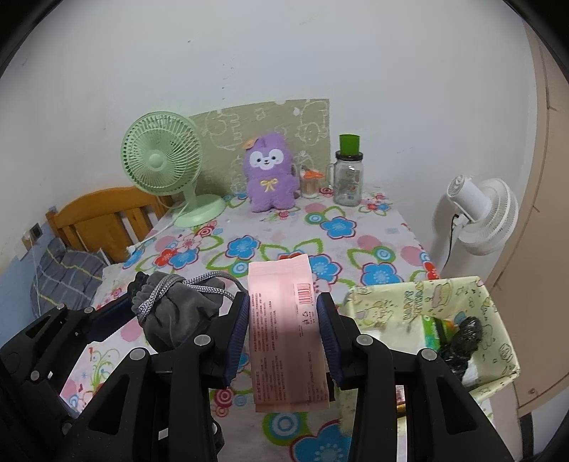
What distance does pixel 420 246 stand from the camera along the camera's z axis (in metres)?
0.41

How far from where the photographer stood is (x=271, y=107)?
53.9cm

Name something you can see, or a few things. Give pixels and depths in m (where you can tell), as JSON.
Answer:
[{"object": "green fan", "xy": [162, 160], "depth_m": 0.409}, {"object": "green pack", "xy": [435, 331], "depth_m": 0.208}, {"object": "white fan", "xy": [480, 213]}, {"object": "glass jar", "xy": [349, 181]}, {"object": "purple plush", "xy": [270, 170], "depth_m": 0.544}, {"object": "patterned box", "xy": [498, 309]}]

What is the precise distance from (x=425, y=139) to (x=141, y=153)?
2.703 ft

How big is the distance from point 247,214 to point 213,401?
0.46 meters

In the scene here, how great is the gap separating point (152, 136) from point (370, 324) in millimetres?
539

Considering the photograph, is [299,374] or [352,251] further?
[352,251]

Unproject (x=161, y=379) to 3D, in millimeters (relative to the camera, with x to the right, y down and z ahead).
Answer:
(-46, 51, 62)

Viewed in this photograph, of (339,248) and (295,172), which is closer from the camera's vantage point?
(339,248)

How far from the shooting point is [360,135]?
1.889 ft

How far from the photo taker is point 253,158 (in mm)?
558

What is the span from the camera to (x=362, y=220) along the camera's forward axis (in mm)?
506

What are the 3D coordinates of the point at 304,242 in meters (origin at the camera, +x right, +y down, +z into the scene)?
(0.046, -0.002, 0.459)

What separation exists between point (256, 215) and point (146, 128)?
359mm

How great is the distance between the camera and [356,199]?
547 millimetres

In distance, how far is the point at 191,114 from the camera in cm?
54.3

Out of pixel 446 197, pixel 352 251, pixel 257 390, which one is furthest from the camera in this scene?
pixel 446 197

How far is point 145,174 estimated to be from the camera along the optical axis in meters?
0.43
